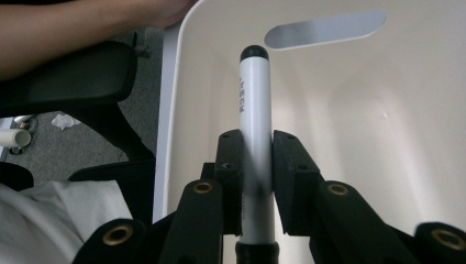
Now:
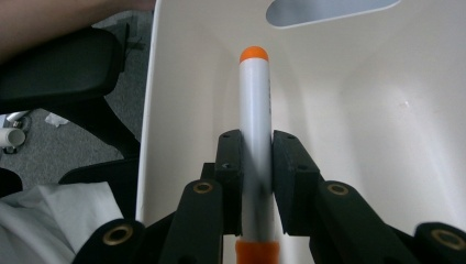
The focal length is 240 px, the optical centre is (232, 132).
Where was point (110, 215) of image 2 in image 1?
[118, 211]
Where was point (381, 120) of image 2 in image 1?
[364, 130]
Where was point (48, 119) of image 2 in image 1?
[55, 121]
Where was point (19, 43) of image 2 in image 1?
[48, 53]
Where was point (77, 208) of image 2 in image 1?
[88, 203]
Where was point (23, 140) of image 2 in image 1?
[29, 141]
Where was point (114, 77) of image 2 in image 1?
[130, 85]
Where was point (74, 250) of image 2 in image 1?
[84, 241]
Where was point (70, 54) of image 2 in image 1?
[92, 63]
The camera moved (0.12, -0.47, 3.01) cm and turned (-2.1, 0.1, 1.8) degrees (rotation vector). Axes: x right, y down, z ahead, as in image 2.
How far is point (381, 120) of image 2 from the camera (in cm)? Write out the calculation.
Match in image 1: (364, 130)
Lens distortion: small
Without the rotation = (364, 130) rotated by (2.1, -0.1, -1.8) degrees = (363, 117)
Shift in x = 363 − 381 = -18 px
Pixels from centre = 363 − 232 = 131 px
Depth = (focal length × move right − pixels from centre × move ahead) ÷ shift = (240 × 0.12 − 131 × 3.01) ÷ (-18) = (28.8 − 394.31) ÷ (-18) = -365.51 ÷ (-18) = 20.3 cm
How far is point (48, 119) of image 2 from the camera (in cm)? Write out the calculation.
Match in image 1: (55, 121)
Lens distortion: small
Without the rotation = (55, 121) rotated by (2.1, -0.1, -1.8) degrees = (54, 118)
Shift in x = 54 − 48 = 6 px, too small to triangulate
Estimated depth ≈ 113.4 cm
